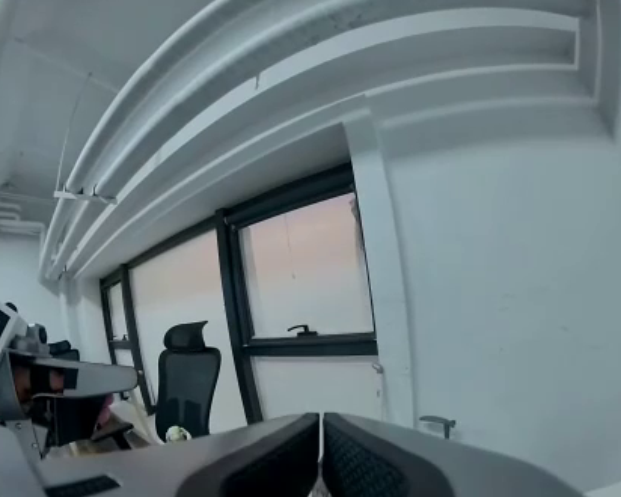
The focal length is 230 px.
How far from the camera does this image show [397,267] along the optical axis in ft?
2.294

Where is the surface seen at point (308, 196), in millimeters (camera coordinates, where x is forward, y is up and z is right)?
(1210, 274, -12)

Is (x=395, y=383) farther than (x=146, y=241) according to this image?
No

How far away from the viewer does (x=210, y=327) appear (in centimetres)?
152.3

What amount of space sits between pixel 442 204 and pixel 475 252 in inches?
7.51

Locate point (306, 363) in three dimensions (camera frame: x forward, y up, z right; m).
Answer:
(1.152, -0.637, -0.025)

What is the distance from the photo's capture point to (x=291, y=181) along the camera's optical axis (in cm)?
127.8

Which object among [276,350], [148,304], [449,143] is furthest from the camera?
[148,304]

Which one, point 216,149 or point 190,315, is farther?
point 190,315

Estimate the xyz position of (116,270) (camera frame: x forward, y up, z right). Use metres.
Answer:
(2.256, -0.147, -2.292)

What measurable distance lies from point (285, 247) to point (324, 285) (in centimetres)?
32.0

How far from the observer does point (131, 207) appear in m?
1.564

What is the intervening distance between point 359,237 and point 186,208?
1.044 metres

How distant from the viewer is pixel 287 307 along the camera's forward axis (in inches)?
49.70

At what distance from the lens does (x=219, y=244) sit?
1424mm

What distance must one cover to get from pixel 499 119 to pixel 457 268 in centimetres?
57.1

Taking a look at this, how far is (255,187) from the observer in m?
1.280

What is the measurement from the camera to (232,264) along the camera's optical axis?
54.95 inches

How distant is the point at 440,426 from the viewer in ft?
1.836

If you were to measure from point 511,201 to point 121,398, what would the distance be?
14.104 feet

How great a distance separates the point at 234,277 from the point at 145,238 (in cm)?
96.2

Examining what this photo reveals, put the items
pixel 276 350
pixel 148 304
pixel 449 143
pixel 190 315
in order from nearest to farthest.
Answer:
1. pixel 449 143
2. pixel 276 350
3. pixel 190 315
4. pixel 148 304
